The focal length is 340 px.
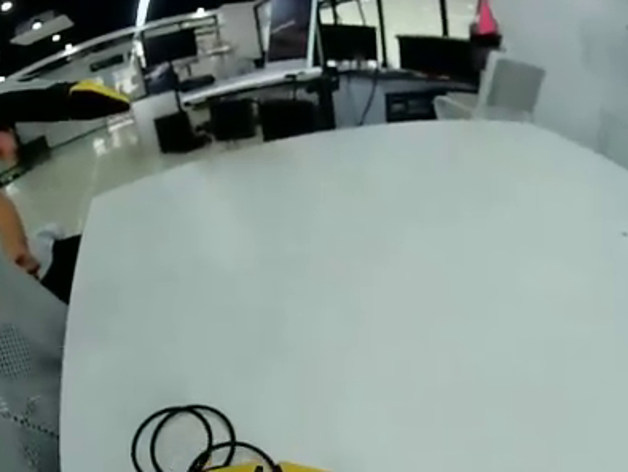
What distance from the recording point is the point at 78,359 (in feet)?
0.557

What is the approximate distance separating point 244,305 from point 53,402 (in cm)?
16.2

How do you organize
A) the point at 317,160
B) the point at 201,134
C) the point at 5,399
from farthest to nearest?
the point at 201,134, the point at 317,160, the point at 5,399

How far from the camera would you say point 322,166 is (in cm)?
43.5

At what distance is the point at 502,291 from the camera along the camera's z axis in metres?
0.216

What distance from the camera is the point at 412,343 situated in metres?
0.180

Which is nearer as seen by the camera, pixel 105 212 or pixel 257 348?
pixel 257 348

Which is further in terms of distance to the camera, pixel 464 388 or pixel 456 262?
pixel 456 262

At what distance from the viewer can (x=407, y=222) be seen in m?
0.301

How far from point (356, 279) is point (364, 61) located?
8.866ft

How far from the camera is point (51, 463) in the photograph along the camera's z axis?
0.123 m

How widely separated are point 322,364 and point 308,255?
0.103 metres

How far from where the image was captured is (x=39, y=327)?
19.3 centimetres

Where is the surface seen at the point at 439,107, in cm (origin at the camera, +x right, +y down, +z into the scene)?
(66.3, -68.9, 160.1)

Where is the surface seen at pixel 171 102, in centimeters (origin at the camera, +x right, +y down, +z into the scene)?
(-146.0, -150.1, 321.9)

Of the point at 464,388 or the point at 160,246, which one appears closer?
the point at 464,388

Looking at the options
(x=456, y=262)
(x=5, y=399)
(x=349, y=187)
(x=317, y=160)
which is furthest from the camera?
(x=317, y=160)

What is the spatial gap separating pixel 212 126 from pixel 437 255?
143.76 inches

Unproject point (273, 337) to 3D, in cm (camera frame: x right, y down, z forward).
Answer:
(-2.3, 5.8, 18.7)

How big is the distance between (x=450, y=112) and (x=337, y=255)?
1.594 meters

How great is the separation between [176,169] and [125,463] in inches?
17.52

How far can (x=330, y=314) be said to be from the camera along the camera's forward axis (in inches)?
7.97

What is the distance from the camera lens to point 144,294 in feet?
0.744
